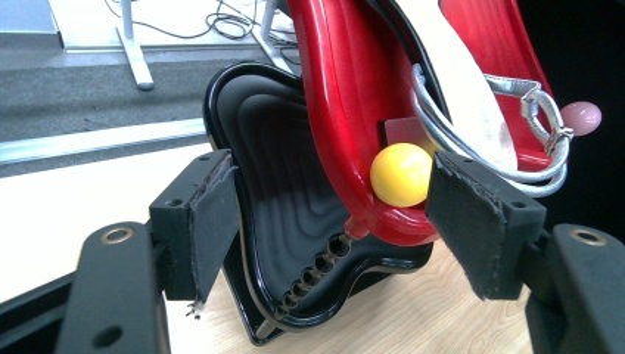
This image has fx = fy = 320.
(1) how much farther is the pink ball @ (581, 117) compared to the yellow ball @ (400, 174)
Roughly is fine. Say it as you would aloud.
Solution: Thirteen centimetres.
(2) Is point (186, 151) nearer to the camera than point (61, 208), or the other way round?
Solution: Point (61, 208).
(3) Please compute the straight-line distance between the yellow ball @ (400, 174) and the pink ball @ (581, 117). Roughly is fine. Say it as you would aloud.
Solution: Twenty-four centimetres.
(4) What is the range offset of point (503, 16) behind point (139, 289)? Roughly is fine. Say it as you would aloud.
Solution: Twenty-five centimetres.
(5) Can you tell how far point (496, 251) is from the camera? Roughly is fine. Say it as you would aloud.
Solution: Seven centimetres.
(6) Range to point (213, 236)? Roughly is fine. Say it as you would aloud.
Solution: Nine centimetres.
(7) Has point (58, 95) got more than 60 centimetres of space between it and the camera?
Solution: Yes.
